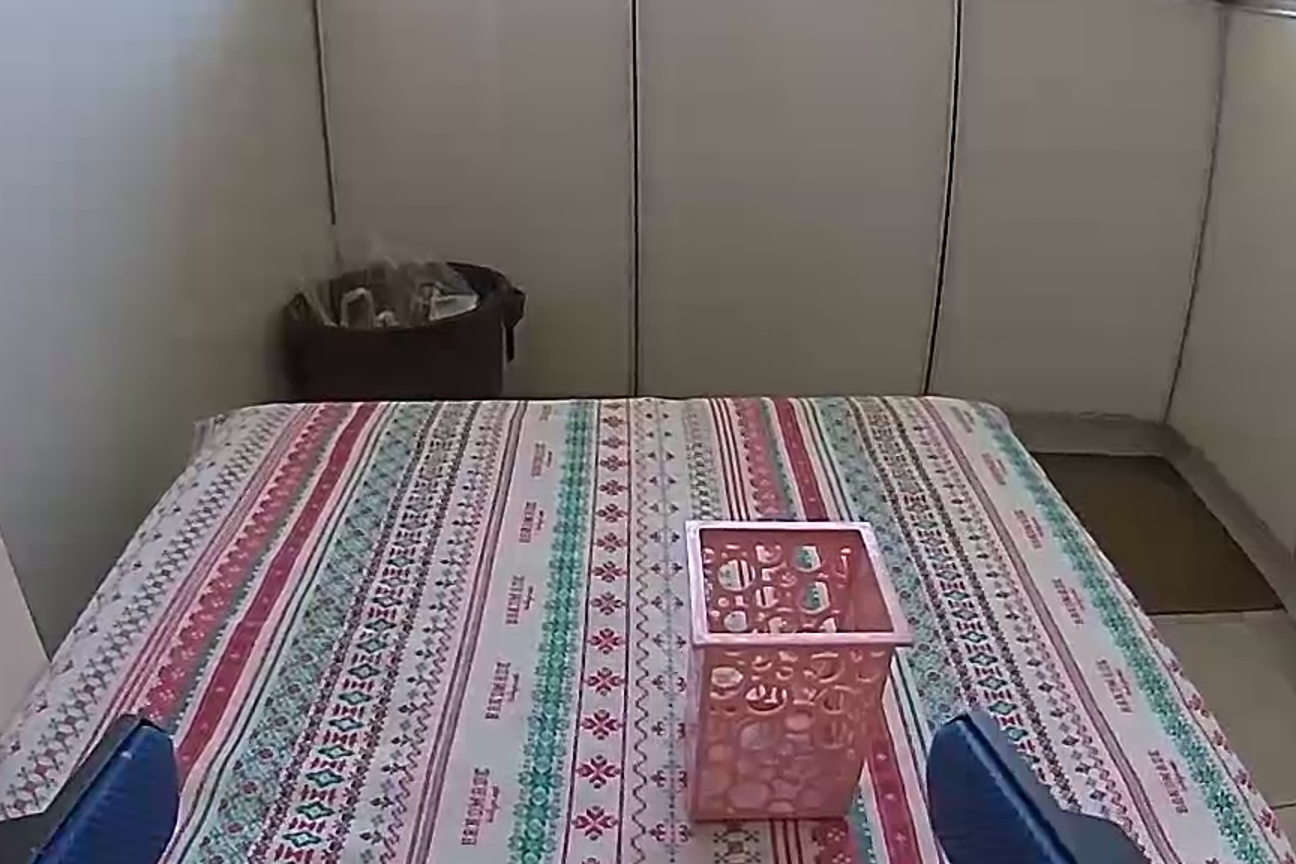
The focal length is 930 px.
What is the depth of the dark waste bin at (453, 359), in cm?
106.3
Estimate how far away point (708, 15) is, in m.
1.00
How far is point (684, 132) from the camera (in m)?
1.07
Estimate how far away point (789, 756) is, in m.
0.34
